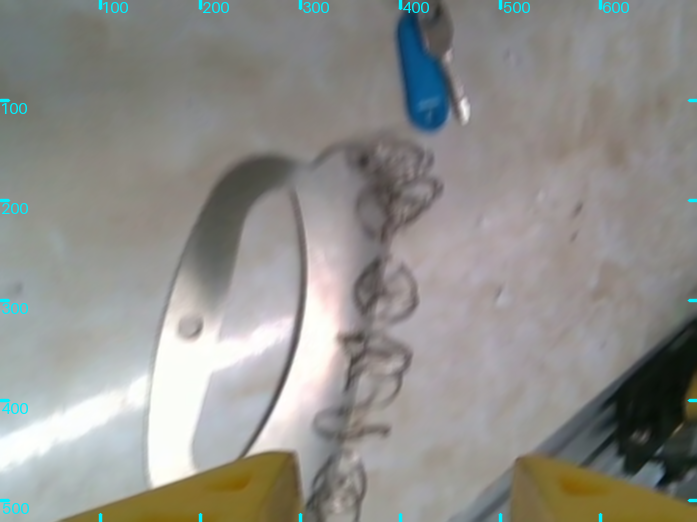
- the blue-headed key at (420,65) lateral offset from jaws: 0.5 cm right
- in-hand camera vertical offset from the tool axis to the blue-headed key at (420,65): 3.4 cm up
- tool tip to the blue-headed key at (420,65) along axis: 18.7 cm
